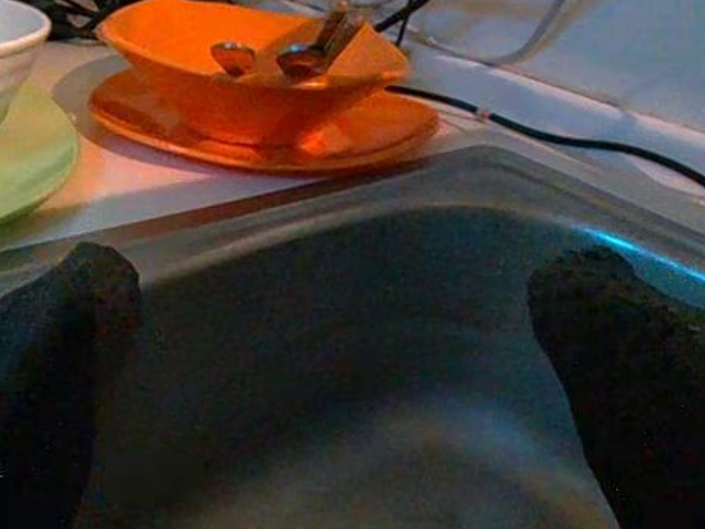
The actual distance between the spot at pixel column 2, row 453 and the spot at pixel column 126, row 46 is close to 28.4 cm.
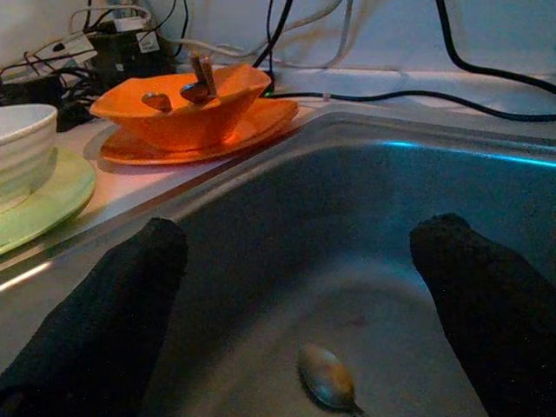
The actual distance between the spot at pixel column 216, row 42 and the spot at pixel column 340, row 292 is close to 45.5 cm.
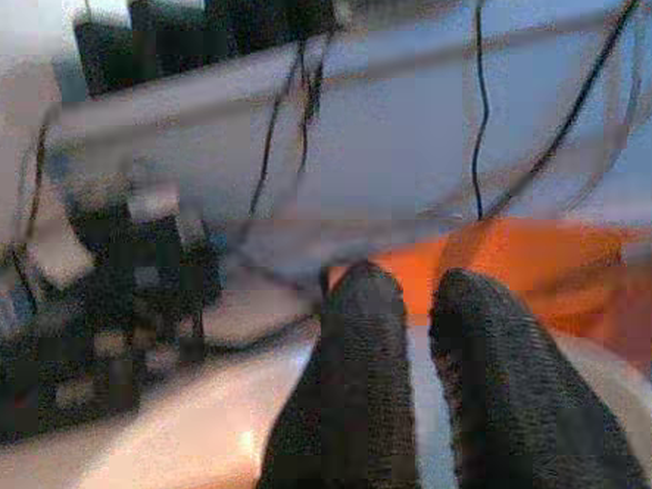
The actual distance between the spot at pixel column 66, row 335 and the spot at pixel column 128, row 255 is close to 18.8 cm.
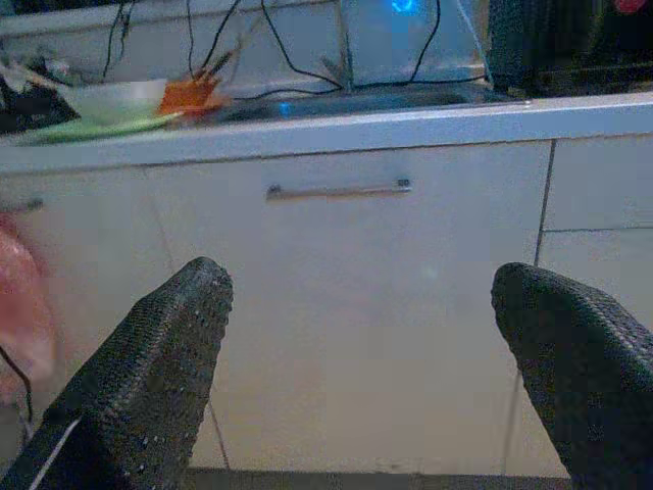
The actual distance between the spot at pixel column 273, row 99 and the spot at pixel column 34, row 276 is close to 63.6 cm.
